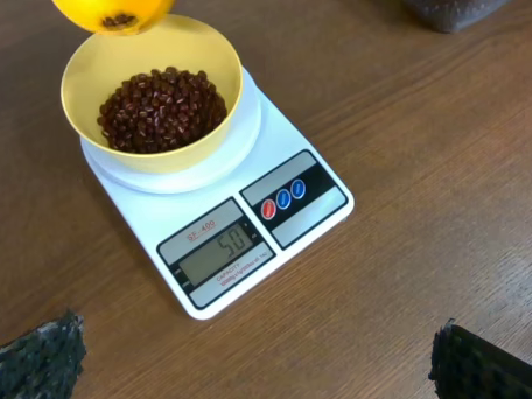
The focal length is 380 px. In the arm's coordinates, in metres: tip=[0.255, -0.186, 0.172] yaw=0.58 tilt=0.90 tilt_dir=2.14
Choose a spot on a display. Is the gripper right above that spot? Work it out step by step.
Display: at (231, 243)
Spot straight below the gripper: (256, 372)
Error right in the image ≈ -0.020 m
Error up in the image ≈ 0.086 m
Image right, in the arm's axes = (cos(yaw), sin(yaw)) = (cos(0.58), sin(0.58)) = (0.836, 0.548)
Image up, in the arm's axes = (-sin(yaw), cos(yaw)) = (-0.548, 0.836)
Move = error right × image right + error up × image up = -0.020 × (0.836, 0.548) + 0.086 × (-0.548, 0.836) = (-0.064, 0.061) m
Target = tip + move = (0.255, -0.186) + (-0.064, 0.061) = (0.191, -0.125) m
Length of the move = √((-0.064)² + 0.061²) = 0.088 m
Lined up (within 0.02 m)? 0.088 ≥ 0.02, so no
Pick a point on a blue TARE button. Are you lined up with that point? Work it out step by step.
Blue TARE button: at (299, 184)
Spot straight below the gripper: (256, 372)
Error right in the image ≈ 0.031 m
Error up in the image ≈ 0.135 m
Image right, in the arm's axes = (cos(yaw), sin(yaw)) = (cos(0.58), sin(0.58)) = (0.836, 0.548)
Image up, in the arm's axes = (-sin(yaw), cos(yaw)) = (-0.548, 0.836)
Move = error right × image right + error up × image up = 0.031 × (0.836, 0.548) + 0.135 × (-0.548, 0.836) = (-0.048, 0.130) m
Target = tip + move = (0.255, -0.186) + (-0.048, 0.130) = (0.207, -0.056) m
Length of the move = √((-0.048)² + 0.130²) = 0.139 m
Lined up (within 0.02 m)? 0.139 ≥ 0.02, so no
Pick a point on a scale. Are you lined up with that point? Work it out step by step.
Scale: at (225, 217)
Spot straight below the gripper: (256, 372)
Error right in the image ≈ -0.025 m
Error up in the image ≈ 0.105 m
Image right, in the arm's axes = (cos(yaw), sin(yaw)) = (cos(0.58), sin(0.58)) = (0.836, 0.548)
Image up, in the arm's axes = (-sin(yaw), cos(yaw)) = (-0.548, 0.836)
Move = error right × image right + error up × image up = -0.025 × (0.836, 0.548) + 0.105 × (-0.548, 0.836) = (-0.078, 0.074) m
Target = tip + move = (0.255, -0.186) + (-0.078, 0.074) = (0.177, -0.112) m
Length of the move = √((-0.078)² + 0.074²) = 0.108 m
Lined up (within 0.02 m)? 0.108 ≥ 0.02, so no
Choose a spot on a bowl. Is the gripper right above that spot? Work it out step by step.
Bowl: at (182, 43)
Spot straight below the gripper: (256, 372)
Error right in the image ≈ -0.060 m
Error up in the image ≈ 0.226 m
Image right, in the arm's axes = (cos(yaw), sin(yaw)) = (cos(0.58), sin(0.58)) = (0.836, 0.548)
Image up, in the arm's axes = (-sin(yaw), cos(yaw)) = (-0.548, 0.836)
Move = error right × image right + error up × image up = -0.060 × (0.836, 0.548) + 0.226 × (-0.548, 0.836) = (-0.174, 0.156) m
Target = tip + move = (0.255, -0.186) + (-0.174, 0.156) = (0.081, -0.030) m
Length of the move = √((-0.174)² + 0.156²) = 0.234 m
Lined up (within 0.02 m)? 0.234 ≥ 0.02, so no
